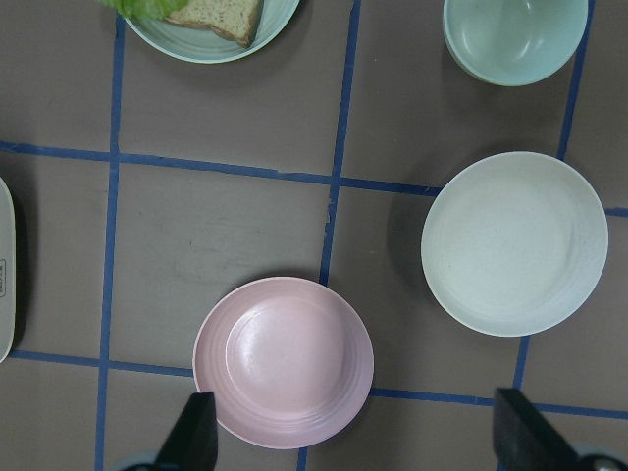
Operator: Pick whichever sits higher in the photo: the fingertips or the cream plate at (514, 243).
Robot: The cream plate at (514, 243)
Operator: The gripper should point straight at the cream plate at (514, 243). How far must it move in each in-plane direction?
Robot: 20.6 centimeters right, 1.0 centimeters up
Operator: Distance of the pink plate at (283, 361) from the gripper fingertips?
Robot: About 38.6 centimeters
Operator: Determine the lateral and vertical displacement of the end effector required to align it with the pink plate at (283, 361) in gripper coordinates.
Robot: 5.5 centimeters left, 13.0 centimeters down
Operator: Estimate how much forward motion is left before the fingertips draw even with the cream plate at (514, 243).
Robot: About 35.4 centimeters
